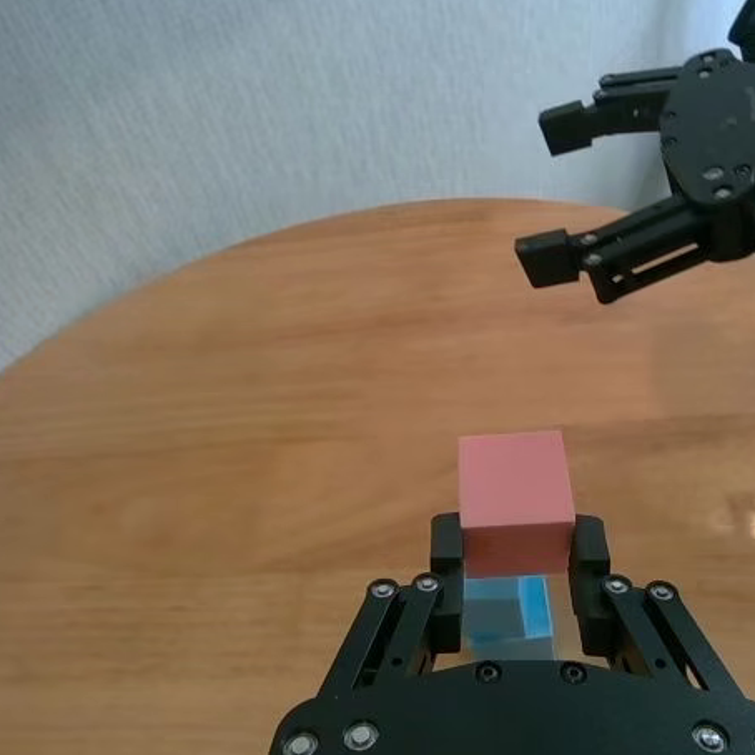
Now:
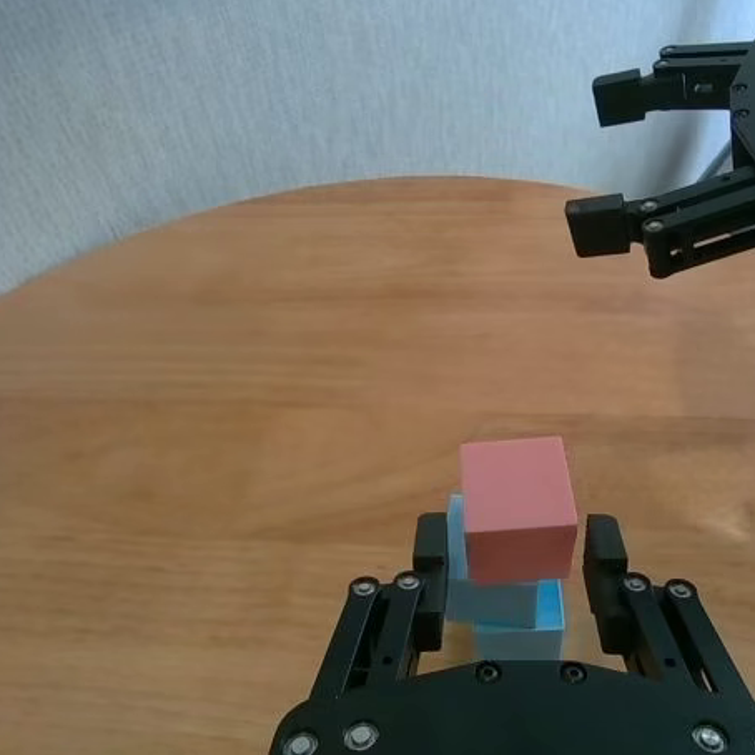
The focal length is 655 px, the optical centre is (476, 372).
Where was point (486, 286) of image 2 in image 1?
[470, 307]
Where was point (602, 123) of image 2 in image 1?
[553, 153]
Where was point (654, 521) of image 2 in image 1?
[640, 523]
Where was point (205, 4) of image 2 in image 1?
[181, 62]
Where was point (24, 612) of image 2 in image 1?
[62, 659]
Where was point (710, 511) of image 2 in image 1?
[693, 508]
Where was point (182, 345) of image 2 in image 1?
[188, 392]
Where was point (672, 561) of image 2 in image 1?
[660, 560]
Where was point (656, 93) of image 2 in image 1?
[599, 121]
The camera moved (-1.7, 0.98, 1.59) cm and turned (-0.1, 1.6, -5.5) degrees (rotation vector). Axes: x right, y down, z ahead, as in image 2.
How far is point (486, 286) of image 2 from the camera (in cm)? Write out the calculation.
Same point in image 1: (470, 307)
Lens distortion: small
Corrected for the turn = (470, 307) rotated by (0.1, -1.6, 5.5) degrees = (458, 305)
Parallax in x = 458 - 486 = -28 px
Pixels from centre = 458 - 476 = -18 px
Depth = (focal length · move right - pixels from centre · move ahead) / parallax = (655 · (-1.7) - (-18) · 1.59) / (-28) = (-1113.5 - (-28.62)) / (-28) = -1084.88 / (-28) = 38.7 cm
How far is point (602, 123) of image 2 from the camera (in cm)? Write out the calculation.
Same point in image 1: (553, 153)
Lens distortion: small
Corrected for the turn = (553, 153) rotated by (0.1, -1.6, 5.5) degrees = (555, 160)
Parallax in x = 555 - 602 = -47 px
Pixels from centre = 555 - 476 = 79 px
Depth = (focal length · move right - pixels from centre · move ahead) / parallax = (655 · (-1.7) - 79 · 1.59) / (-47) = (-1113.5 - 125.61) / (-47) = -1239.11 / (-47) = 26.4 cm
